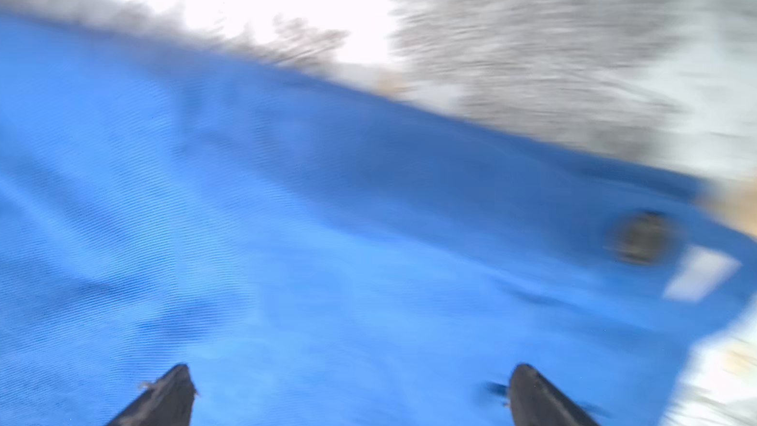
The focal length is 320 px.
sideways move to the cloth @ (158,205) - Left: 8.5 cm.
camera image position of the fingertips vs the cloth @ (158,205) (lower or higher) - Lower.
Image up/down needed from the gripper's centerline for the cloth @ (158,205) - Up.
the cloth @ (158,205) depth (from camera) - 14.2 cm.
